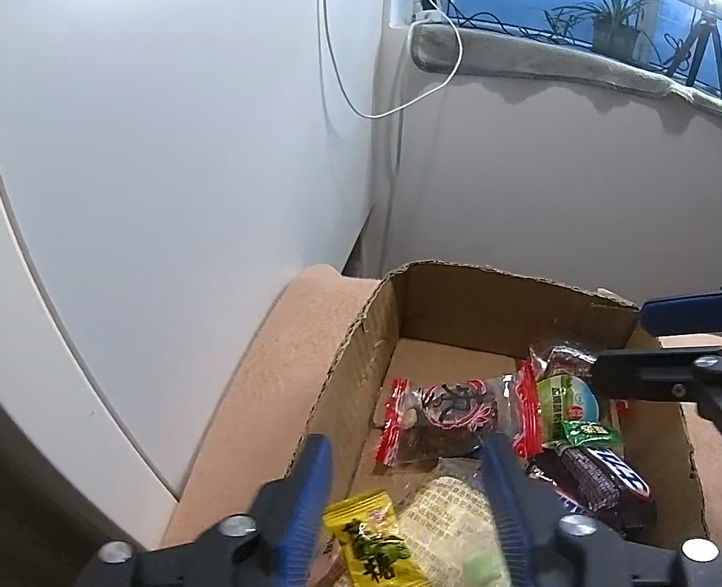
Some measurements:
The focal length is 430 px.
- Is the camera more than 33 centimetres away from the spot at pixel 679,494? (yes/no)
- no
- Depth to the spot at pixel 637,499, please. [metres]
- 0.146 metres
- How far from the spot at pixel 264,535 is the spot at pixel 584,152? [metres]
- 0.721 metres
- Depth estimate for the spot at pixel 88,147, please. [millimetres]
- 133 millimetres
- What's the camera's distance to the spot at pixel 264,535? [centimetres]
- 7.2 centimetres
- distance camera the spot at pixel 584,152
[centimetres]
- 61.1 centimetres
